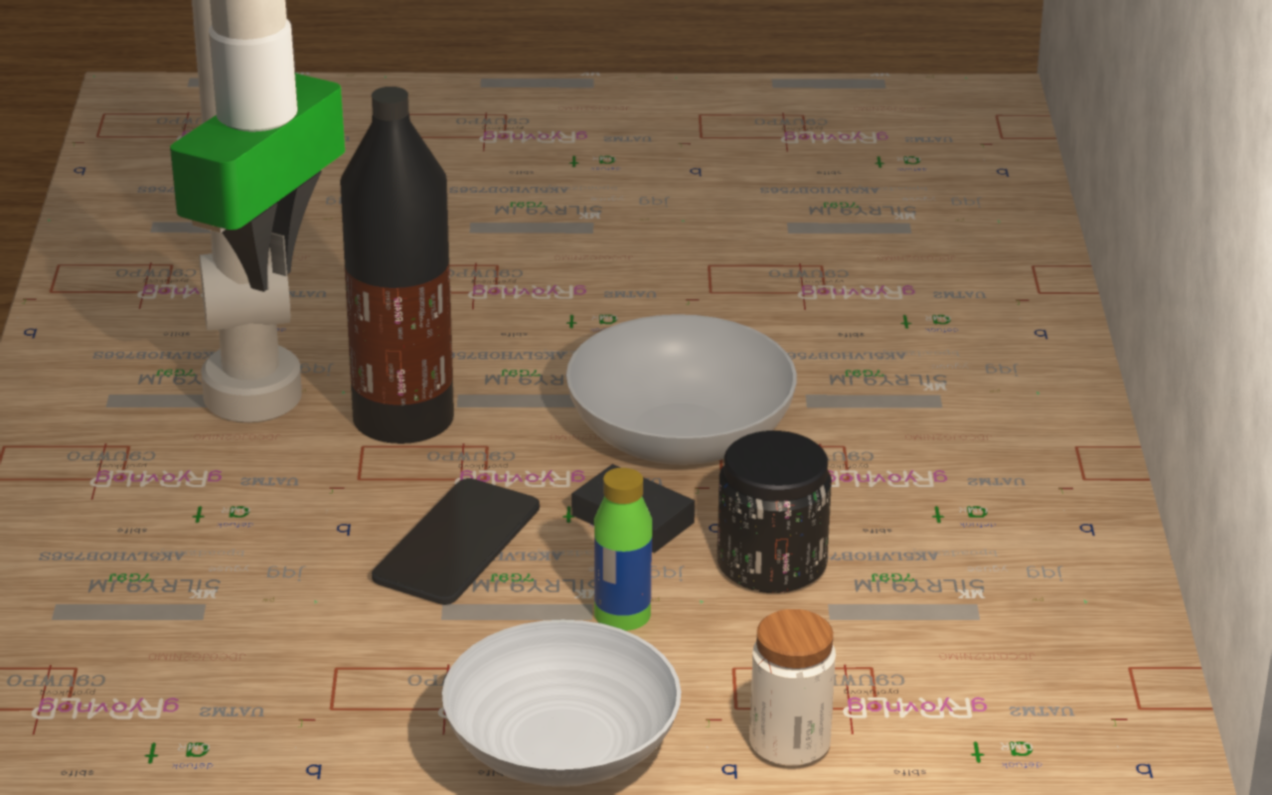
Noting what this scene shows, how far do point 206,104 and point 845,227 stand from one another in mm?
710

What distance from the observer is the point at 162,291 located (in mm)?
2748

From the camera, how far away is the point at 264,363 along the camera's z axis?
2553 millimetres

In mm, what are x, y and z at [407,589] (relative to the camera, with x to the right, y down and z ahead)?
(-181, 152, 2355)

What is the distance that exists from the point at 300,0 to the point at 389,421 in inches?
111.97

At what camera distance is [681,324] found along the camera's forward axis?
2607mm

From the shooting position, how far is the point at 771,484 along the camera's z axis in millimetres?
2309

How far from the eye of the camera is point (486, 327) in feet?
8.86

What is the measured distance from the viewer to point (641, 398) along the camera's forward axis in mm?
2589

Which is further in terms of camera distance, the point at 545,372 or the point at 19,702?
the point at 545,372

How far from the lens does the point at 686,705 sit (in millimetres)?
2245

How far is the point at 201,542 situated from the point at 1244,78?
90.8 cm

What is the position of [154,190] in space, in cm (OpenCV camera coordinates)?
(-47.1, -20.3, 290.9)

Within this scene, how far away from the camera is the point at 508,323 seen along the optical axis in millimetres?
2705

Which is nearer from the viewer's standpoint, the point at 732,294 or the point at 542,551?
the point at 542,551

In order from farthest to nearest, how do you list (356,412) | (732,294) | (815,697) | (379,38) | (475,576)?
(379,38) > (732,294) > (356,412) > (475,576) > (815,697)

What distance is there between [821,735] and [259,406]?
640 mm
